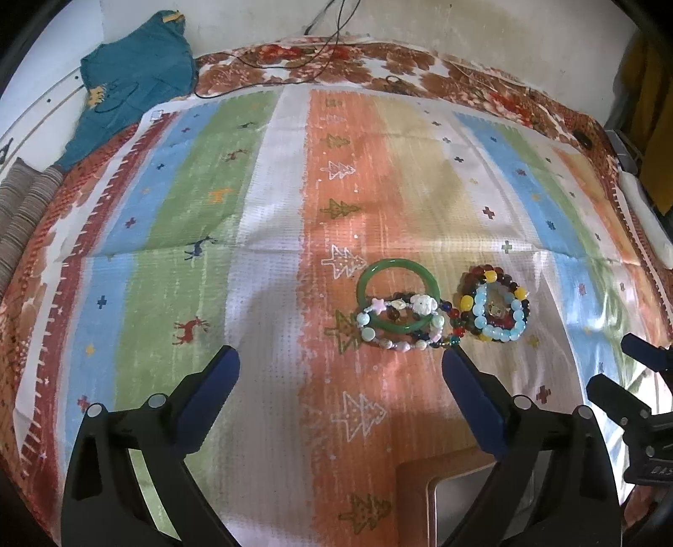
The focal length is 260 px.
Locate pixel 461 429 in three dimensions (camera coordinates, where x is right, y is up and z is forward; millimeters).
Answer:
(100, -127, 172)

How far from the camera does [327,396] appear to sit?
178mm

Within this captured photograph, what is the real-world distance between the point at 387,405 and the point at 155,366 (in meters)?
0.20

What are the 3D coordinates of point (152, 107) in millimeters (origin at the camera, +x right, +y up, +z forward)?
(-453, 409, 391)

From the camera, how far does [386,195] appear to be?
0.948 feet

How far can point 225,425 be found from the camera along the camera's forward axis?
0.16m

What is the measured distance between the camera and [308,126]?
0.35 meters

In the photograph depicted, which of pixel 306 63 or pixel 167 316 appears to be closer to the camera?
pixel 167 316

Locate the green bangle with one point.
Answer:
(398, 294)

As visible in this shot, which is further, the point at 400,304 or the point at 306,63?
the point at 306,63

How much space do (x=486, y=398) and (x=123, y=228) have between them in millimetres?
386

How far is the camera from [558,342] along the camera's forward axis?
0.21m

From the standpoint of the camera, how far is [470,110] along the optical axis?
485 mm

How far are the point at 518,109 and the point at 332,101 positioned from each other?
599mm

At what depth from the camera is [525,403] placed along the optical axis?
0.06 m

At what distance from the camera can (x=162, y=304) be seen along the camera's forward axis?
200 mm

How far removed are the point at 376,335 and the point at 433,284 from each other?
78 millimetres

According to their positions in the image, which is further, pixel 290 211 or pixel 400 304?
pixel 290 211
